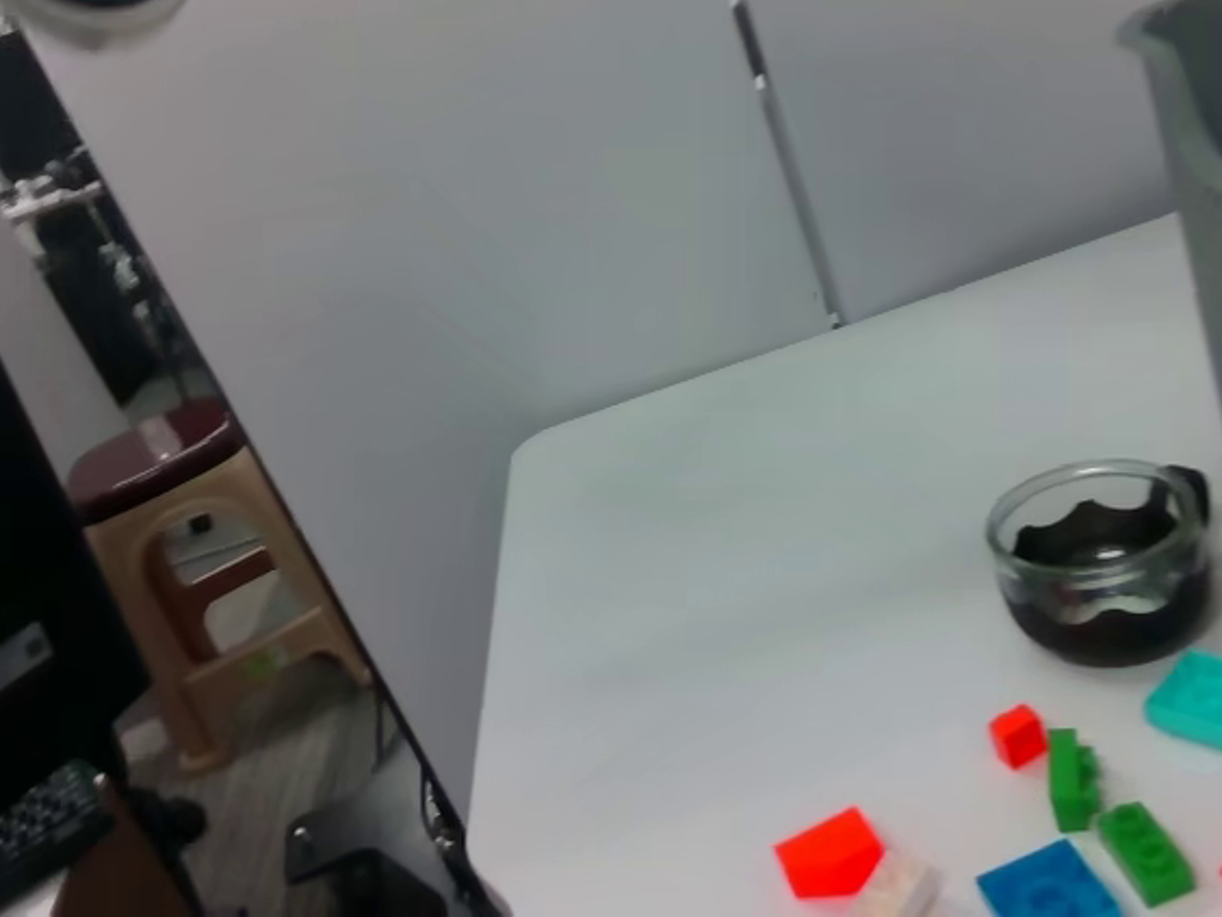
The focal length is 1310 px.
If I put my fingers on the left side of the teal block @ (1214,701), from the camera's view, are they between the teal block @ (1214,701) and the small red block @ (1017,731)?
yes

Which sits closer to the frame's right border: the small red block @ (1017,731) or the teal block @ (1214,701)?
the teal block

